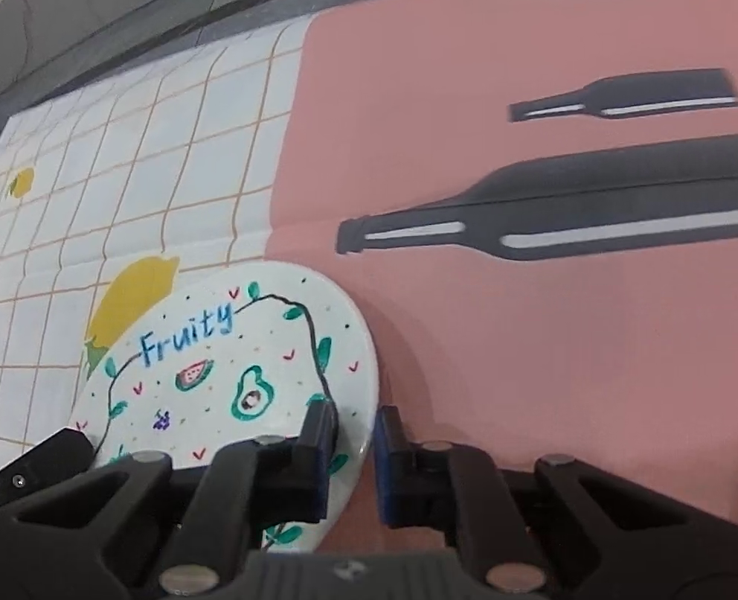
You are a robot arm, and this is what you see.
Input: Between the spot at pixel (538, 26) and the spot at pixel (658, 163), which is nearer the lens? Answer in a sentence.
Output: It looks like the spot at pixel (658, 163) is nearer.
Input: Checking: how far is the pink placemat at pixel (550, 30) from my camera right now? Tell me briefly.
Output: Close to 23.2 cm.
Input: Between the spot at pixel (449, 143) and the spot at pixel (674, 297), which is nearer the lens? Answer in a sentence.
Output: The spot at pixel (674, 297) is nearer.
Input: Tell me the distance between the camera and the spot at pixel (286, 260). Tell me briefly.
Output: Somewhere near 24.4 cm.
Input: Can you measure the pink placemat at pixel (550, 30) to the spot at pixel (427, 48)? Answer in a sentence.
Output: The distance is about 6.3 cm.
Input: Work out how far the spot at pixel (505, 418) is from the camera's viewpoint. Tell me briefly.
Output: Roughly 18.2 cm.
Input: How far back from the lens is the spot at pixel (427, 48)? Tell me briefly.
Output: About 25.9 cm.
